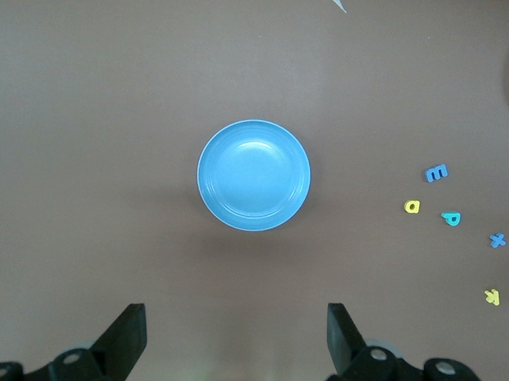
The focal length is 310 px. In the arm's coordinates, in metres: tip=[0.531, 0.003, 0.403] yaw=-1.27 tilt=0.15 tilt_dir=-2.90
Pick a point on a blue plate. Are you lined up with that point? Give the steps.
Blue plate: pixel (253, 174)
Where the gripper would land: (252, 176)
Offset right in the picture ≈ 0.001 m
Offset up in the picture ≈ 0.004 m
Picture right, in the arm's axes = (cos(yaw), sin(yaw)) = (cos(-1.27), sin(-1.27)) = (0.296, -0.955)
Picture up, in the arm's axes = (-sin(yaw), cos(yaw)) = (0.955, 0.296)
Move = offset right × picture right + offset up × picture up = 0.001 × (0.296, -0.955) + 0.004 × (0.955, 0.296) = (0.004, 0.000) m
Goal = tip + move = (0.531, 0.003) + (0.004, 0.000) = (0.535, 0.003) m
Length of the move = √(0.004² + 0.000²) = 0.004 m
Lined up (within 0.02 m)? 0.004 < 0.02, so yes
